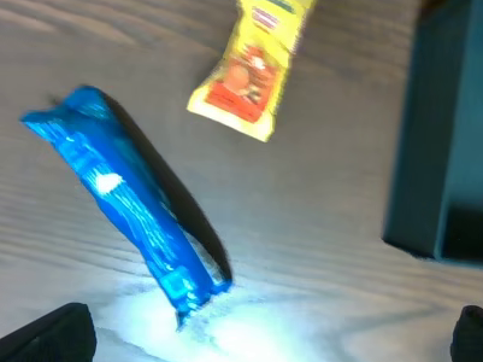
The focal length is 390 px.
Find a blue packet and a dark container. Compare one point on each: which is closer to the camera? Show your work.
Blue packet: pixel (81, 127), depth ≈ 26.5 cm
Dark container: pixel (482, 35), depth ≈ 31.8 cm
Comparison: 26.5 < 31.8
Closer: blue packet
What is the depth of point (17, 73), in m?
0.294
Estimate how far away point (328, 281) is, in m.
0.325
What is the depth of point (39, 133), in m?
0.262
